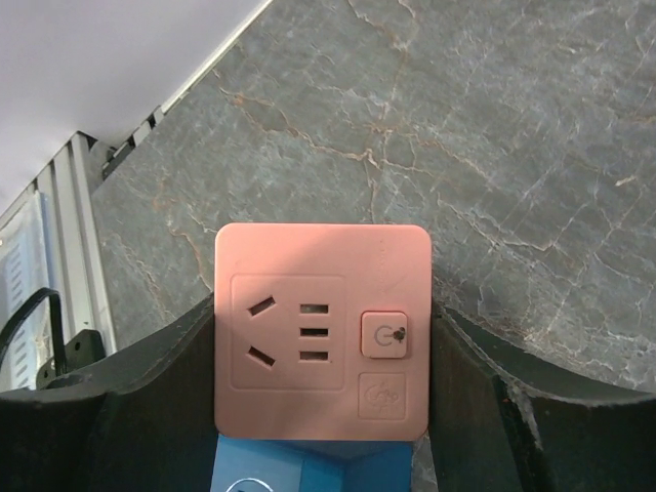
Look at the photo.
Distance from camera to the surface at (479, 362): does it exceed 13 centimetres? True or false?
false
How far into the scene is the surface at (106, 390), counting from the camera? Round it. Don't use digits.
seven centimetres
Along the viewing direction, how far away is the surface at (183, 77)? Round it. Don't use digits.
thirty-eight centimetres
